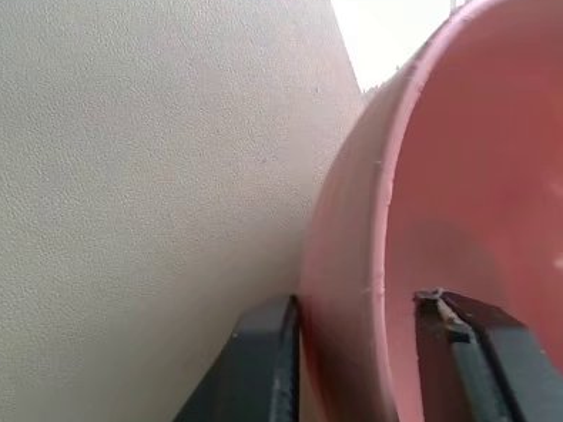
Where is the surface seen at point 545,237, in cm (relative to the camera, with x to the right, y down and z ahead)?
(7.4, 0.7, 15.5)

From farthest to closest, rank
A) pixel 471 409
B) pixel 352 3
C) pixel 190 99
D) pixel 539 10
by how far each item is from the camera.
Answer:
pixel 352 3, pixel 190 99, pixel 539 10, pixel 471 409

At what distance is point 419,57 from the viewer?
8.4 centimetres

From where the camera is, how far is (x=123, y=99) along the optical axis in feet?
0.414

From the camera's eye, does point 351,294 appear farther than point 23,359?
No

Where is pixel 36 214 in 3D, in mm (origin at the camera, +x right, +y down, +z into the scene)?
(-48, 1, 112)

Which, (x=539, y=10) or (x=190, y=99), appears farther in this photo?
(x=190, y=99)

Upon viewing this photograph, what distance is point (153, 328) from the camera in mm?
117

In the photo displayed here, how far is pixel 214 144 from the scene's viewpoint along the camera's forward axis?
0.443 feet

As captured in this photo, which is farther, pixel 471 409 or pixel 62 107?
pixel 62 107

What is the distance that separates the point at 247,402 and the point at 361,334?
0.018m

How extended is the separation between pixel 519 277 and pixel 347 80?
74 millimetres

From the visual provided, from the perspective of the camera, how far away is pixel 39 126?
11.6cm

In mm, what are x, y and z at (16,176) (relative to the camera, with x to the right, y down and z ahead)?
(-51, -7, 111)

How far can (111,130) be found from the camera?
123 millimetres

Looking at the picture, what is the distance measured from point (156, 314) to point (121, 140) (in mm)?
38

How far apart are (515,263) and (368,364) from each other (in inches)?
3.93

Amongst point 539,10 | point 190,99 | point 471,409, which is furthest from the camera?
point 190,99

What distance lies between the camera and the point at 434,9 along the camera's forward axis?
0.186 metres

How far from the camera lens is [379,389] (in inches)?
2.80

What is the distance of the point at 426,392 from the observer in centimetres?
8.5

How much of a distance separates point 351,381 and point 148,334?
5.5 cm

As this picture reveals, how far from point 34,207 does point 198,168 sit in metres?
0.036
